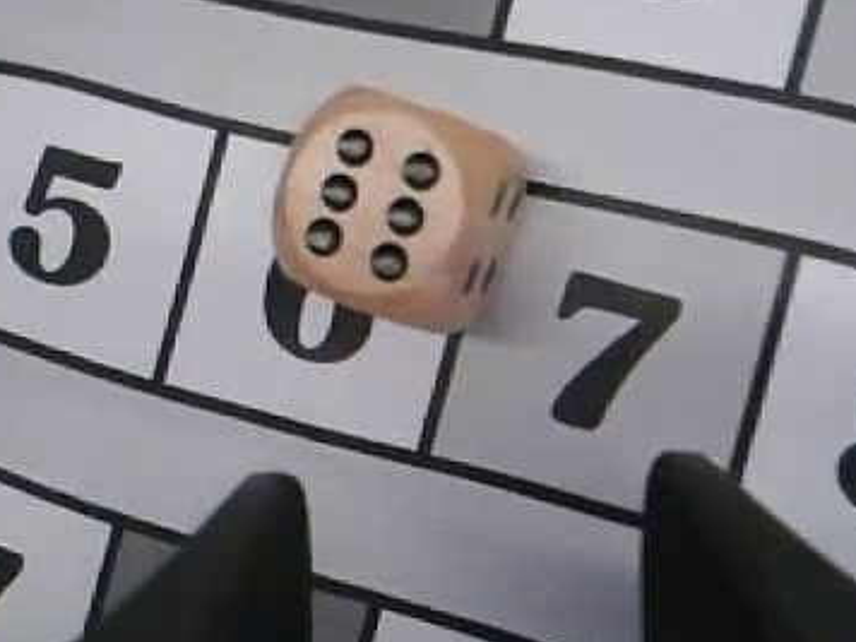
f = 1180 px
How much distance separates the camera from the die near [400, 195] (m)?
Along the camera's viewing axis, the die near [400, 195] is 0.158 m out.
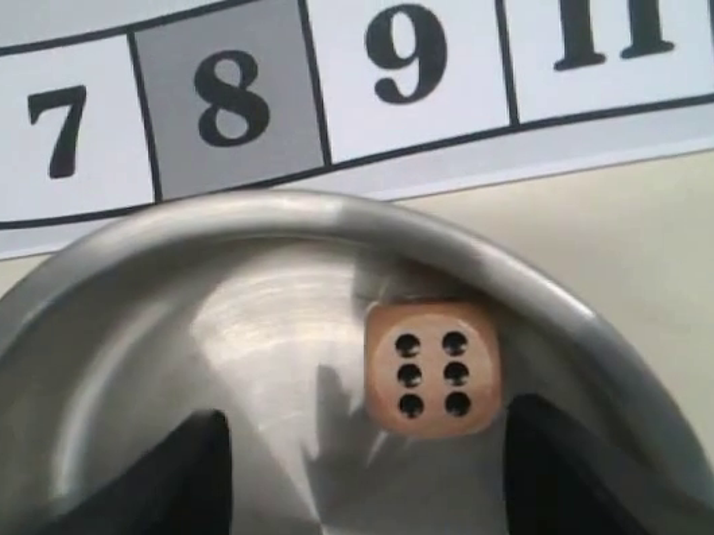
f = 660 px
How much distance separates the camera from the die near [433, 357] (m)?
Along the camera's viewing axis, the die near [433, 357] is 0.141 m out.
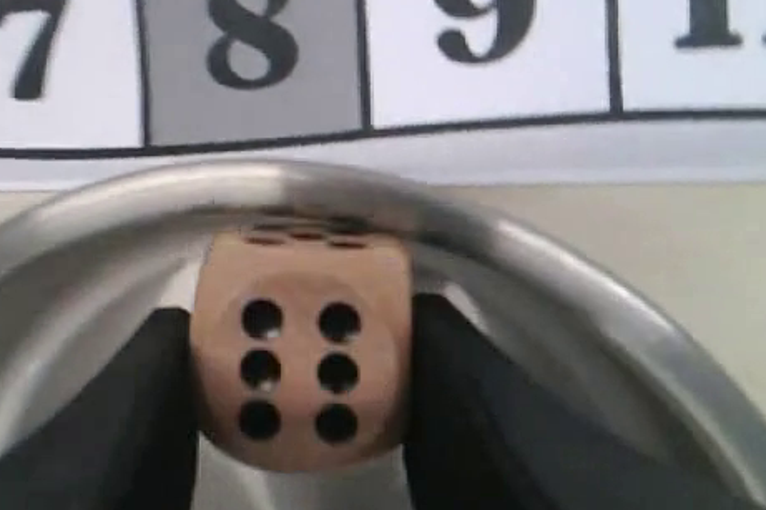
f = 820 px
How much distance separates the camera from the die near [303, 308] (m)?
Along the camera's viewing axis, the die near [303, 308] is 0.108 m out.
